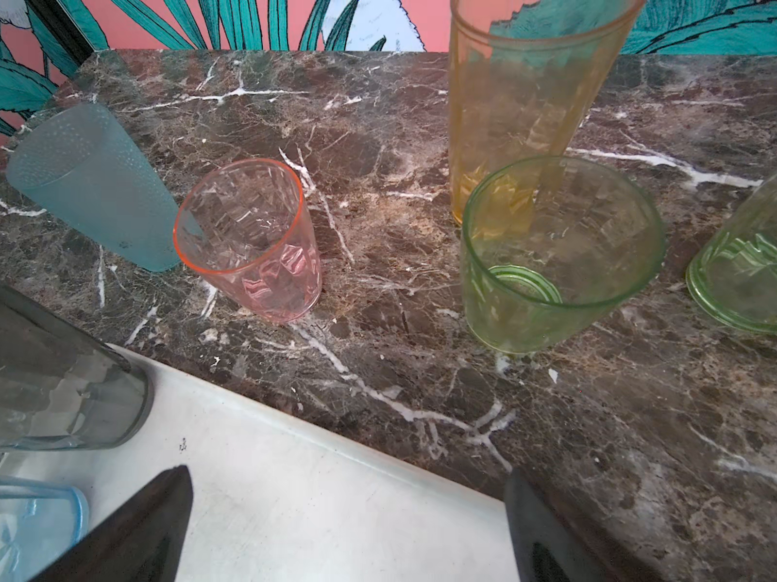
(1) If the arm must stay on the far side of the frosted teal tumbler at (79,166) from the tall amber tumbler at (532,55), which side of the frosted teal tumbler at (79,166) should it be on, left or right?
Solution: Left.
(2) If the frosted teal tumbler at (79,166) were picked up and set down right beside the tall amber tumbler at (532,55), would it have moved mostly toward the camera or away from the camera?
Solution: Toward the camera.
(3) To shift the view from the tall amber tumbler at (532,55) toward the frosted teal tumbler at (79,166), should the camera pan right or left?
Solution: Left.
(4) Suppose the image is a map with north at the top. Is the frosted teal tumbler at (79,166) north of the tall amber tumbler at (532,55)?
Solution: No.
